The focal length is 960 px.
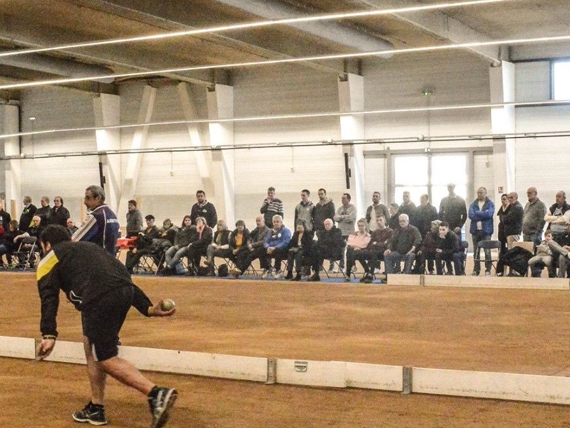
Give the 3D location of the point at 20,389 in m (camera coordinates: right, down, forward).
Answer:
(-1.81, 1.20, 6.48)

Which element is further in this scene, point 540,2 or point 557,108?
point 557,108

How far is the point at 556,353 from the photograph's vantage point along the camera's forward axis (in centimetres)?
762

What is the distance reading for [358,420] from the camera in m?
5.45

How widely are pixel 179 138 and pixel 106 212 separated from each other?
16946 mm

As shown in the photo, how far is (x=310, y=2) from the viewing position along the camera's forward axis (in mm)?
17982

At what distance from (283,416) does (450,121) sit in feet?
56.3

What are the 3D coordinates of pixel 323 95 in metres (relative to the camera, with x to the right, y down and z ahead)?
(0.93, -2.87, 23.53)

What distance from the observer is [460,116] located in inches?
860

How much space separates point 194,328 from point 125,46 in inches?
537

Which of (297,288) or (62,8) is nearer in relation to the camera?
(297,288)

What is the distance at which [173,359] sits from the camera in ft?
23.2

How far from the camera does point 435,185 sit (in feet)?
73.9

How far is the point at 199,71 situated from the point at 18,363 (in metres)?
17.0

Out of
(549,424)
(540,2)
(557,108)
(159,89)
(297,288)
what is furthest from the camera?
(159,89)

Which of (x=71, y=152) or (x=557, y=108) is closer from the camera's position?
(x=557, y=108)

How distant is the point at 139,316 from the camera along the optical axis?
10.7 meters

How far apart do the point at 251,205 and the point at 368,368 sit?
60.5 ft

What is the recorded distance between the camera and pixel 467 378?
20.0 feet

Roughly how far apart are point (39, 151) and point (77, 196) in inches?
70.3

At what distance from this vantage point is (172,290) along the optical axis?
562 inches

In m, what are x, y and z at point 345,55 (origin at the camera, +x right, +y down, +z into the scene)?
(1.06, -2.78, 17.10)

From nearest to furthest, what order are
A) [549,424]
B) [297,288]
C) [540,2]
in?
[549,424], [297,288], [540,2]
